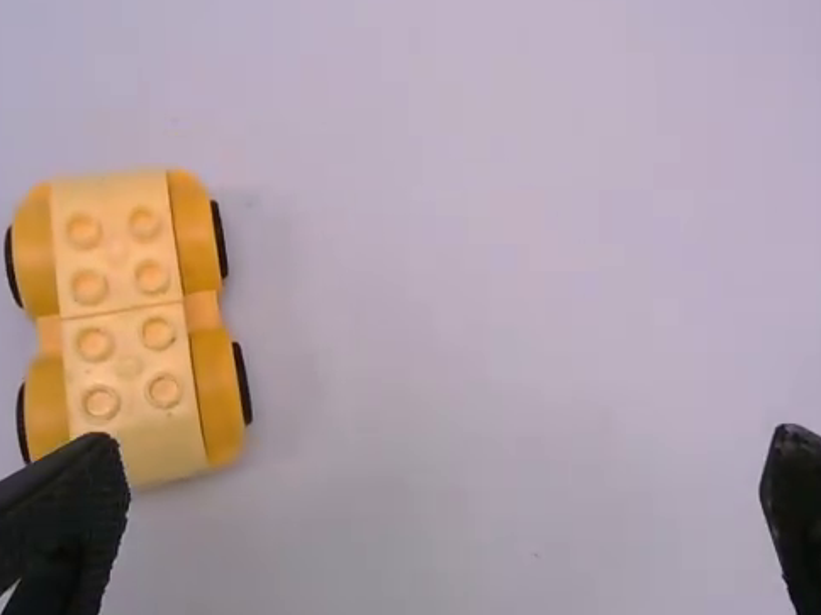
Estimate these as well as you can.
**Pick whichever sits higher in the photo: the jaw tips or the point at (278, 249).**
The point at (278, 249).

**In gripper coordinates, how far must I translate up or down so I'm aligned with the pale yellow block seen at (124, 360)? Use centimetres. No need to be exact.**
4 centimetres down.

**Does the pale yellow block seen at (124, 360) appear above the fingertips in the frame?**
Yes.

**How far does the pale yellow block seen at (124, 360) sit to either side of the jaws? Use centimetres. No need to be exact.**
8 centimetres to the left.

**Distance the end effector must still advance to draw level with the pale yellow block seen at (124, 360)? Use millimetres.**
72 millimetres.

